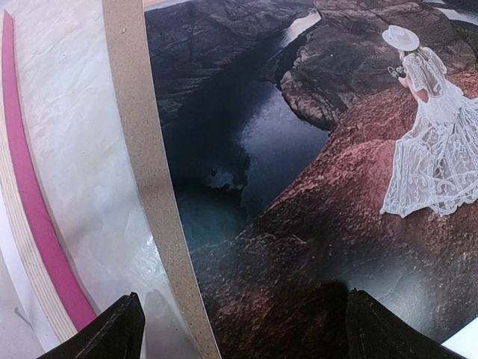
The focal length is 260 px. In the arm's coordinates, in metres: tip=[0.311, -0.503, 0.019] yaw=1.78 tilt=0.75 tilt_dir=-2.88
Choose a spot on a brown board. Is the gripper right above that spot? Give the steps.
Brown board: at (142, 150)
Spot straight below the gripper: (243, 307)
Offset right in the picture: about -0.047 m
Offset up in the picture: about 0.071 m
Picture right, in the arm's axes = (cos(yaw), sin(yaw)) = (cos(1.78), sin(1.78)) = (-0.208, 0.978)
Picture up, in the arm's axes = (-sin(yaw), cos(yaw)) = (-0.978, -0.208)
Move = offset right * picture right + offset up * picture up = -0.047 * (-0.208, 0.978) + 0.071 * (-0.978, -0.208) = (-0.060, -0.061) m
Target = tip + move = (0.311, -0.503) + (-0.060, -0.061) = (0.251, -0.564) m
Length of the move = sqrt((-0.060)^2 + (-0.061)^2) = 0.086 m
Lined up (within 0.02 m)? 0.086 >= 0.02, so no
